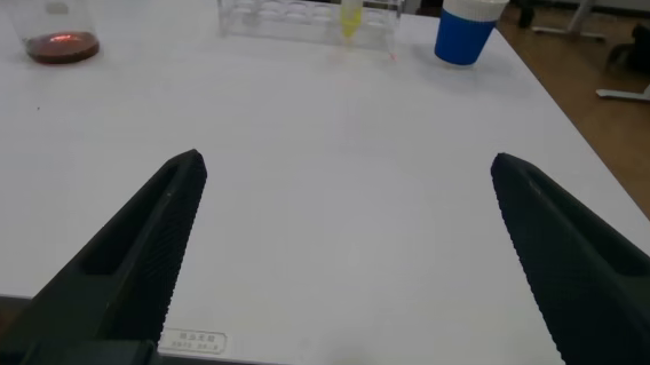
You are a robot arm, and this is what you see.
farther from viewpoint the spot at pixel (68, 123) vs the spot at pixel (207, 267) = spot at pixel (68, 123)
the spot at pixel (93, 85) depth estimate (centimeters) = 39
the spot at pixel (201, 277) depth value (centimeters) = 24
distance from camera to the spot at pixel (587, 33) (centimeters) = 270
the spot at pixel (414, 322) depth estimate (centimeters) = 23
